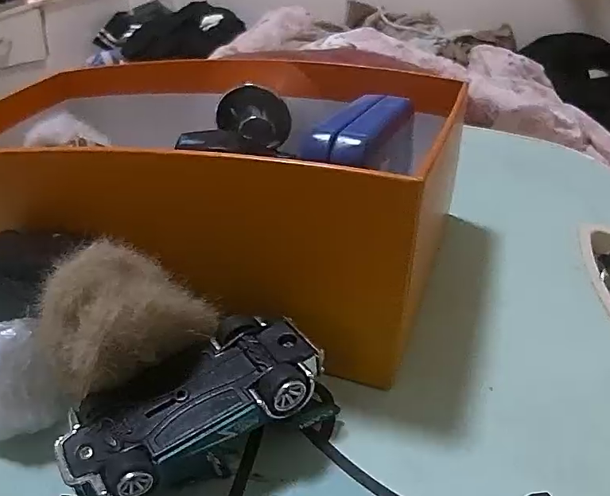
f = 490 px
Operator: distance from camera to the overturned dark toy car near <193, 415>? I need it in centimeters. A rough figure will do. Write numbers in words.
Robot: eleven centimetres
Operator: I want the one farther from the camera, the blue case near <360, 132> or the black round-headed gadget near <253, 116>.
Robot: the black round-headed gadget
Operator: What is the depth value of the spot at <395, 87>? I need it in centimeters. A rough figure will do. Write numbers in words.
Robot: twenty-two centimetres
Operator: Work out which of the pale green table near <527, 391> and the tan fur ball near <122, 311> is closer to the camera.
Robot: the tan fur ball
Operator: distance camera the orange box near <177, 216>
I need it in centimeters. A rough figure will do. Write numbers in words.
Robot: fourteen centimetres
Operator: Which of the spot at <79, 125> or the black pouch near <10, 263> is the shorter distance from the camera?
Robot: the black pouch near <10, 263>
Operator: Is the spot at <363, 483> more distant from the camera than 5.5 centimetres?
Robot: yes
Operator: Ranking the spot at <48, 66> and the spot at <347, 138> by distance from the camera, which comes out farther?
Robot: the spot at <48, 66>
